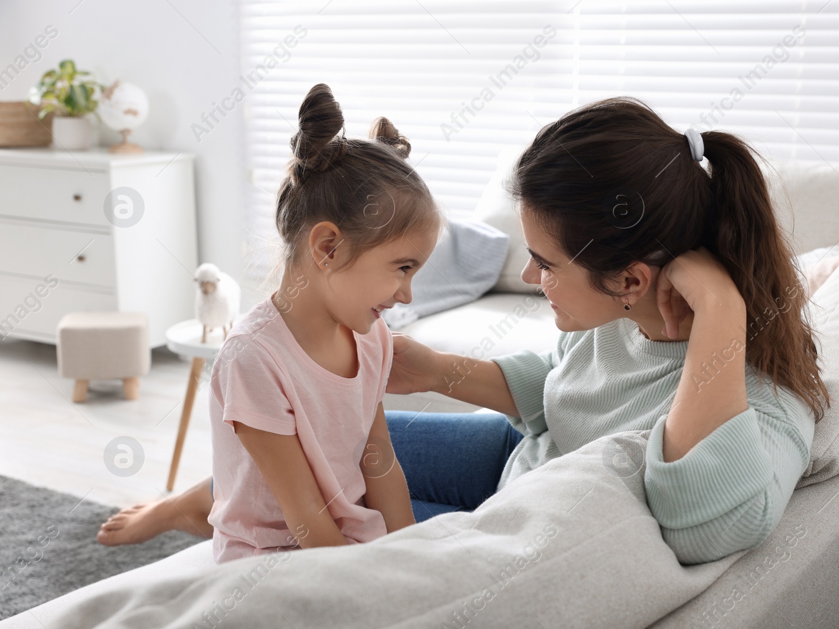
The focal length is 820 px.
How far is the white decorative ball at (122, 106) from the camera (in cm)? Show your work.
Opposite edges: (97, 108), (149, 108)
Physical size ≈ 21.7 cm
Size in pixels = 149 - 97 = 52 px
Distance from the camera = focal length * physical size / size in pixels = 820 * 21.7 / 52 = 342.2 cm
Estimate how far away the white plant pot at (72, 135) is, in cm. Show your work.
Opposite edges: (52, 132), (98, 132)
Physical size ≈ 19.4 cm
Size in pixels = 98 - 52 = 46 px
Distance from the camera = focal length * physical size / size in pixels = 820 * 19.4 / 46 = 345.8 cm
